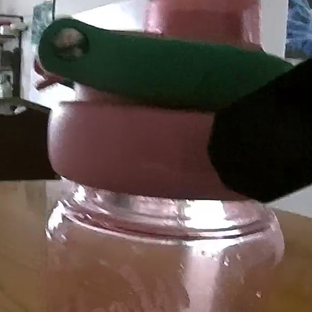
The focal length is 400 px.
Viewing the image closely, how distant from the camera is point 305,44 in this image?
1382 millimetres

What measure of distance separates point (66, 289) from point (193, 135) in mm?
54

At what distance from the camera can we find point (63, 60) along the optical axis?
8.4 cm

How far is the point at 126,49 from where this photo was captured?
83 mm

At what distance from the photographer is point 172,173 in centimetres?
8.6

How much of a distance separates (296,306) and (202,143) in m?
0.290

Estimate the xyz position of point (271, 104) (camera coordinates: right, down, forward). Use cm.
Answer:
(2.2, -1.0, 7.4)

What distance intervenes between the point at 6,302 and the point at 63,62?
0.848 feet

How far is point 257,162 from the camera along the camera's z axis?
8.0 centimetres

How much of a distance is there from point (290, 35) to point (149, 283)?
59.58 inches

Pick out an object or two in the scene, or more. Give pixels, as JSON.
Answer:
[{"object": "cap", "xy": [200, 9]}, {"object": "clear pink bottle", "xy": [162, 278]}]

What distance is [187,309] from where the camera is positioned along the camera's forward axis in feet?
0.304

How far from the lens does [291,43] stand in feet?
4.701

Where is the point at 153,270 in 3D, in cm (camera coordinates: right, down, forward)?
(-0.1, 2.7, 9.1)

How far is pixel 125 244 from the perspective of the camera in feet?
0.300
